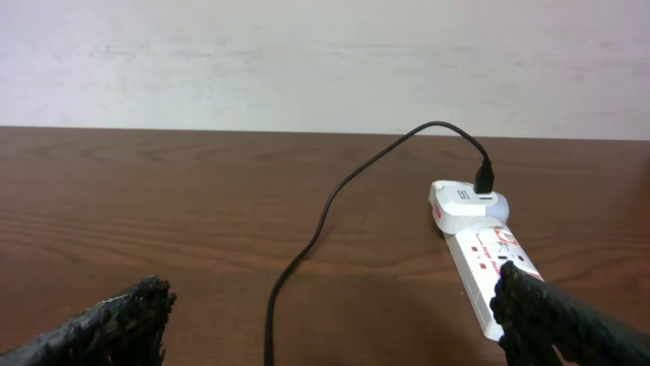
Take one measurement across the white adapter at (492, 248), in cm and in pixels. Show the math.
Actual size: about 6.6 cm
Opposite edges: (456, 265), (515, 239)
Size in pixels = sqrt((515 - 456)^2 + (265 - 239)^2) = 64 px
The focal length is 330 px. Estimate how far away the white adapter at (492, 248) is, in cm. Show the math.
Distance from the camera = focal length * actual size / size in pixels = 330 * 6.6 / 64 = 34.0 cm
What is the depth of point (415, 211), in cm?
41.0
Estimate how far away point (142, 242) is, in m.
0.361
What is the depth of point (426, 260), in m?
0.337
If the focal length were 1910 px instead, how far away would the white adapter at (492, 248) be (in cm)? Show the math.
Distance from the camera = focal length * actual size / size in pixels = 1910 * 6.6 / 64 = 197.0 cm
